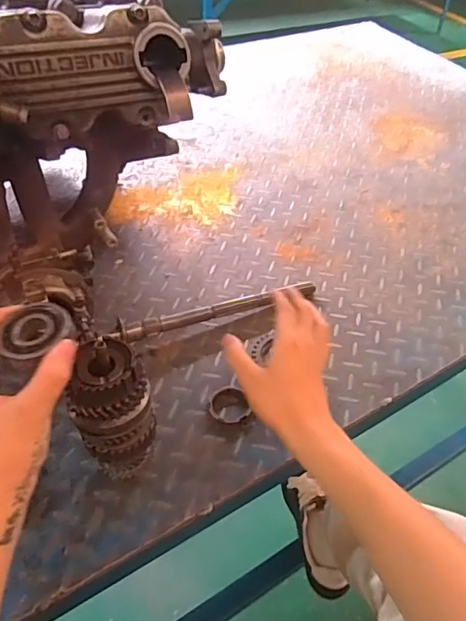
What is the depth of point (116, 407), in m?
0.443
